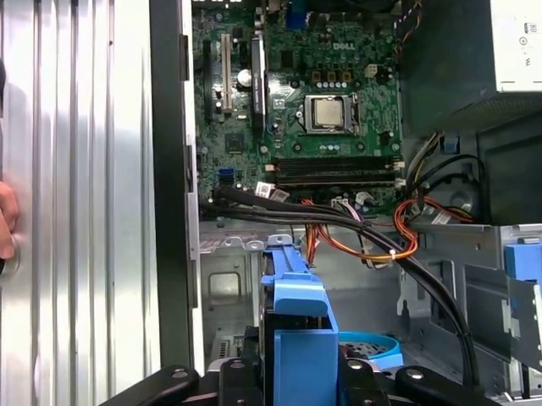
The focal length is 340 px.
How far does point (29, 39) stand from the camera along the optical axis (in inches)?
14.88

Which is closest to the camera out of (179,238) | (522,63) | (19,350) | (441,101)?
(179,238)

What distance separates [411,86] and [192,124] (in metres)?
0.282

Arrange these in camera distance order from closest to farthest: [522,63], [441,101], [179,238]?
[179,238]
[522,63]
[441,101]

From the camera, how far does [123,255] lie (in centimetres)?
37.8

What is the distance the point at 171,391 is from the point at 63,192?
0.355m

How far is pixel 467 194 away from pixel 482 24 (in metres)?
0.208

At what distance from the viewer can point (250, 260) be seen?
1.274 feet

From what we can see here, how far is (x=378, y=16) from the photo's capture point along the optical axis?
0.396m

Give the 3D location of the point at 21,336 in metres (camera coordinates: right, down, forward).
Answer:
(-0.274, 0.141, 0.363)

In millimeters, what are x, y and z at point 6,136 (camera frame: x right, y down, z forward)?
(-297, -79, 371)

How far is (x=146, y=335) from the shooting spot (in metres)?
0.377

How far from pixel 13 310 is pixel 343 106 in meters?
0.433

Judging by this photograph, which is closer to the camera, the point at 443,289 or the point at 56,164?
the point at 443,289

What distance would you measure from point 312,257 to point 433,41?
25.2 cm

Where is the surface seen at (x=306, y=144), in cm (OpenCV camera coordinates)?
(4.0, -7.3, 38.6)

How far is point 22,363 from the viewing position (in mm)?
362

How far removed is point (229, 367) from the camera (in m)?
0.106

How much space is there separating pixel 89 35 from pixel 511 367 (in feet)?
1.728

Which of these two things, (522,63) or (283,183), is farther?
(283,183)

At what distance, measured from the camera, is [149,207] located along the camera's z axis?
38.2 cm

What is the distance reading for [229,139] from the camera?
1.235 feet

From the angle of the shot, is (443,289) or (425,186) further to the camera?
(425,186)
